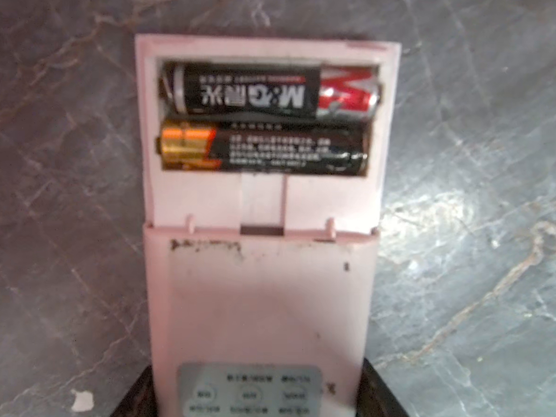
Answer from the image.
Query: How far must the arm move sideways so the gripper is aligned with the gold-ended battery seen at (196, 146)?
Result: It's 11 mm left.
Query: Is the gold-ended battery seen at (196, 146) higher or lower than the gripper's aim point in the wrist camera, and by what distance?
Result: Target offset 67 mm up.
Query: Give me the depth of the gold-ended battery seen at (196, 146).
Result: About 67 mm from the camera.
